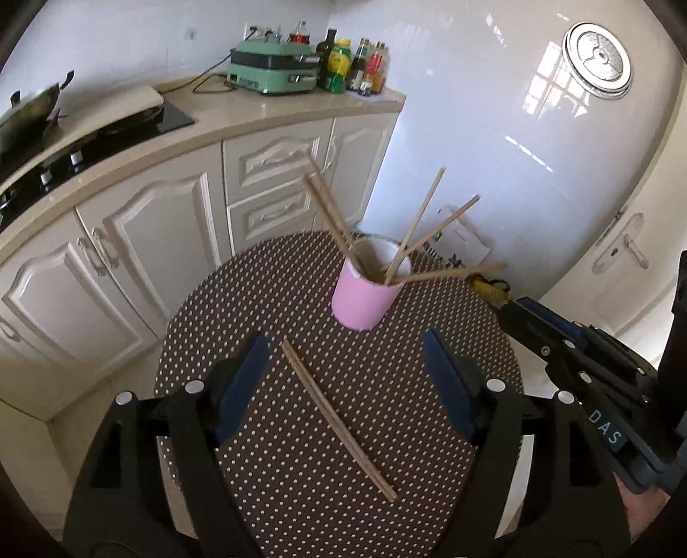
<question>how far the spot at (x=472, y=317) from the spot at (x=135, y=300)
(in cm) Number only.</question>
<answer>88.6</answer>
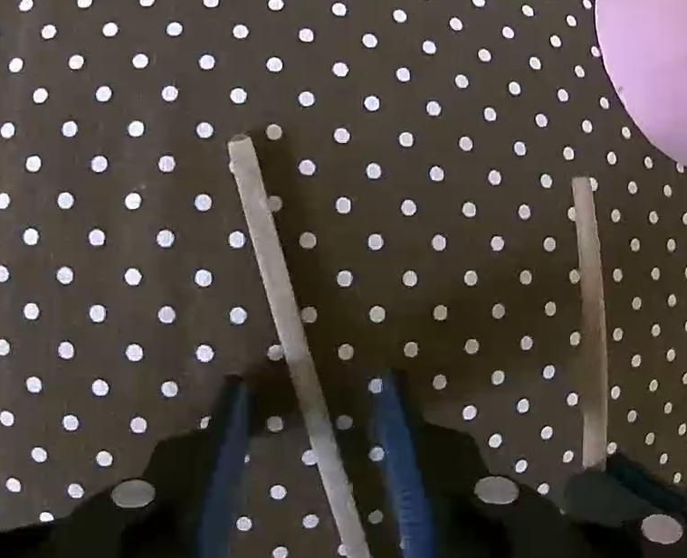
<question>how far the spot at (x=61, y=383) from the spot at (x=527, y=469)
(in cm) Number only.</question>
<answer>10.2</answer>
